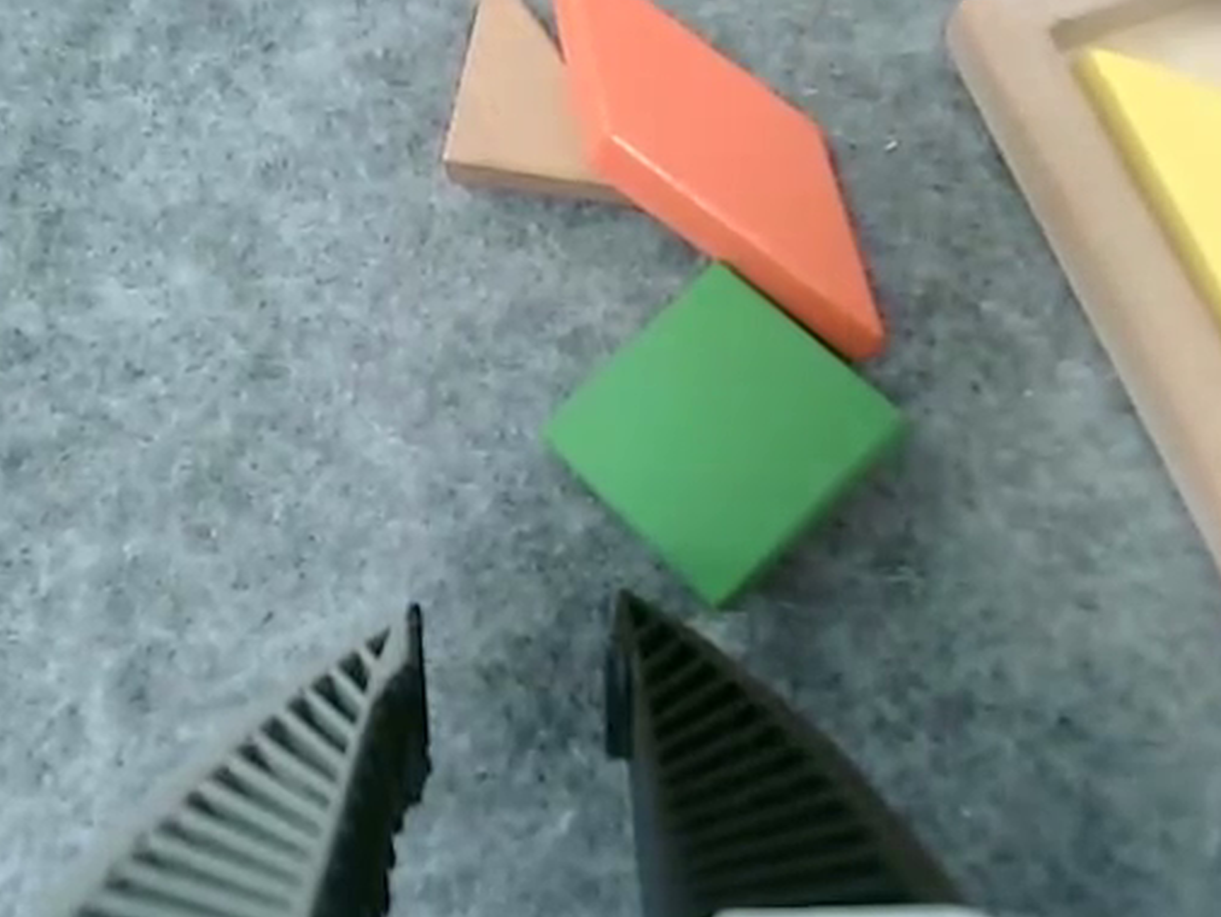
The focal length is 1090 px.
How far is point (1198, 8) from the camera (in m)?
0.152
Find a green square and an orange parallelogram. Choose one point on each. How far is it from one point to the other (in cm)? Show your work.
Green square: at (727, 433), depth ≈ 13.8 cm
Orange parallelogram: at (713, 148), depth ≈ 14.9 cm
Gap in the image plane ≈ 3.9 cm
Depth gap = 14.9 − 13.8 = 1.1 cm
Straight-line distance = √(gap in the image plane² + depth gap²) = √(3.9² + 1.1²) = 4.1 cm
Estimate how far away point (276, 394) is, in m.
0.161
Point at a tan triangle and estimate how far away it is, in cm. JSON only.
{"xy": [503, 107], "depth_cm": 15.9}
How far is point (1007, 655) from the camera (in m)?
0.141
